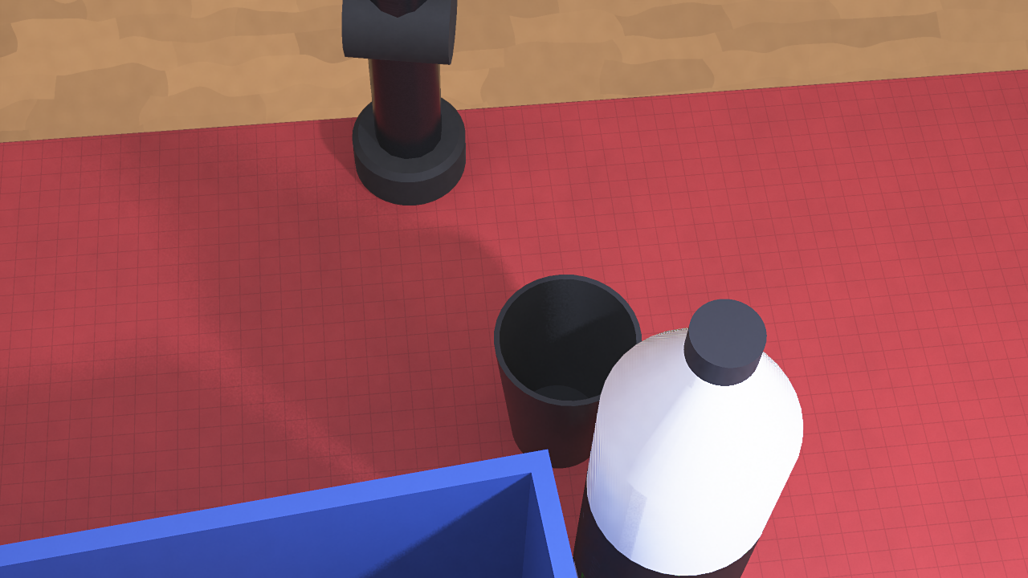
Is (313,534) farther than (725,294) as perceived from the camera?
No

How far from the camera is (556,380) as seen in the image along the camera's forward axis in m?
0.90

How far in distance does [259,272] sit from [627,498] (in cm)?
37.9

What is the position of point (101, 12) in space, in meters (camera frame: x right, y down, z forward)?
(-0.560, -0.376, 2.036)

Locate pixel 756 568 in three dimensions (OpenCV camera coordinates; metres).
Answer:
(0.138, 0.159, 0.853)

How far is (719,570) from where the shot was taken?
2.272 ft

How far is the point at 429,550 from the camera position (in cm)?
70.2

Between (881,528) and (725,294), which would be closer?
(881,528)

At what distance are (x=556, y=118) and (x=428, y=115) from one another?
123 mm

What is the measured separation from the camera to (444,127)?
956 millimetres

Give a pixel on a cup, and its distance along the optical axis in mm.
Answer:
(560, 360), 881 mm

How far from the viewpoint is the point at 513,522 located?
0.69 meters

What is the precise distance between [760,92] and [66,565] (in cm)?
58.4

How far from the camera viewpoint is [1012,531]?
0.87m

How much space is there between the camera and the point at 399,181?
0.94 meters

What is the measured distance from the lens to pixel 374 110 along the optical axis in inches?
36.31

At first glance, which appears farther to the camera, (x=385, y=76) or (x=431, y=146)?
(x=431, y=146)

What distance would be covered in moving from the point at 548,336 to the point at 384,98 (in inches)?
6.90
